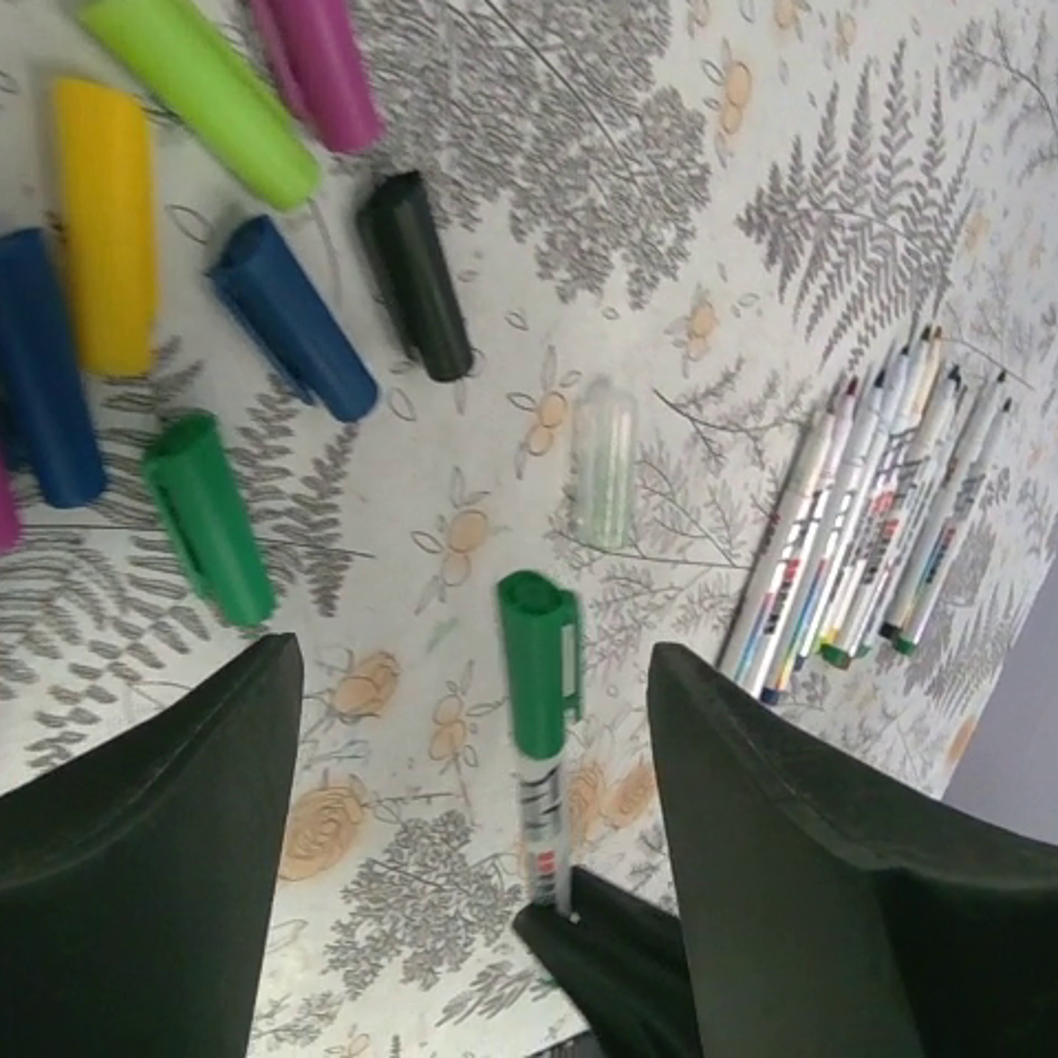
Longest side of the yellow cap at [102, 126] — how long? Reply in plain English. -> Looks like 4 centimeters.
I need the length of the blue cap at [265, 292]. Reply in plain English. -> 4 centimeters or so.
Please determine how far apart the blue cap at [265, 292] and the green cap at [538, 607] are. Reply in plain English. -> Around 7 centimeters.
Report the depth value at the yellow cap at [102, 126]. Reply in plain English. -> I'd say 13 centimeters.
